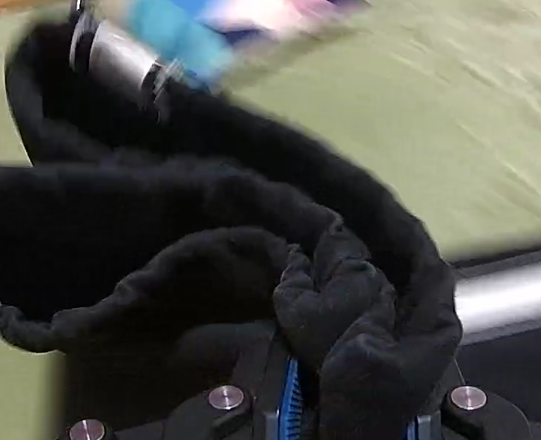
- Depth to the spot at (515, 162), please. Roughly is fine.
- 45 centimetres
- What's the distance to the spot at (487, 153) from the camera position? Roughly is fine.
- 47 centimetres
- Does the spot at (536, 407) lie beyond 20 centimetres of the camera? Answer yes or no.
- yes
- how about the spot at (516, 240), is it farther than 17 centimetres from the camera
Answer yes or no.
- yes
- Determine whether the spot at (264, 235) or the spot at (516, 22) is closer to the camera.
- the spot at (264, 235)
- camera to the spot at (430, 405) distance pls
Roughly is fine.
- 7 centimetres
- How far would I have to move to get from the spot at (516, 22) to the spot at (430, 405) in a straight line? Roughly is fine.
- 96 centimetres
